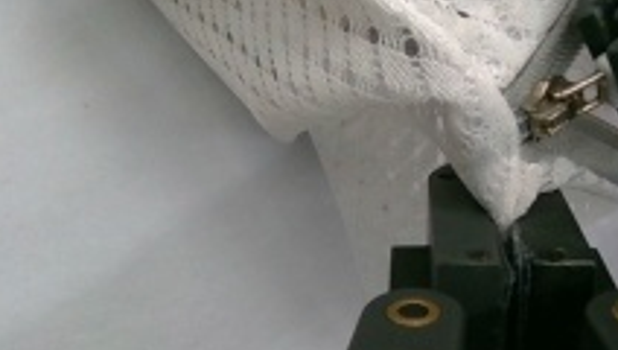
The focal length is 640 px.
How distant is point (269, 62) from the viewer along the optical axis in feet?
0.428

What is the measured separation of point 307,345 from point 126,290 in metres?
0.039

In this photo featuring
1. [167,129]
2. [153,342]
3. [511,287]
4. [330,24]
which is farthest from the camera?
[167,129]

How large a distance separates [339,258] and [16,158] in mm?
72

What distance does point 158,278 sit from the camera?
0.460 ft

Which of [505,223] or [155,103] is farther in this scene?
[155,103]

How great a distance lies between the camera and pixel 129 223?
14.5 centimetres

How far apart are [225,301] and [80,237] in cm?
3.3

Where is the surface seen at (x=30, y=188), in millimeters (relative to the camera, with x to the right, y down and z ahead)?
(-58, 3, 146)

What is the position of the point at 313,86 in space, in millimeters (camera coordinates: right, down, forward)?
(1, -17, 123)

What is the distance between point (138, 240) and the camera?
0.470 feet

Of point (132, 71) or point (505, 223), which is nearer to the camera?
point (505, 223)

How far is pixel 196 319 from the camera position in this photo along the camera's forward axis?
137 mm

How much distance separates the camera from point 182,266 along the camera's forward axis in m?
0.142

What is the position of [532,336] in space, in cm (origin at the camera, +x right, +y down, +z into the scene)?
(2.9, 2.1, 7.9)

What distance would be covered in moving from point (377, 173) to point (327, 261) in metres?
0.028

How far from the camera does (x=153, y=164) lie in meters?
0.152

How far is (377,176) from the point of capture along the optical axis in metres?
0.130

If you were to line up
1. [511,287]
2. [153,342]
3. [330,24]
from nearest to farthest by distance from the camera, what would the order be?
[511,287] → [330,24] → [153,342]

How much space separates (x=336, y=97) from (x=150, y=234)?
0.053m

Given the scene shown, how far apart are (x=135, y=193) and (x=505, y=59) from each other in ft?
0.306

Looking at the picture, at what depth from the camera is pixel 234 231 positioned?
0.147 metres

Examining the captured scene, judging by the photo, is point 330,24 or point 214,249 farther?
point 214,249
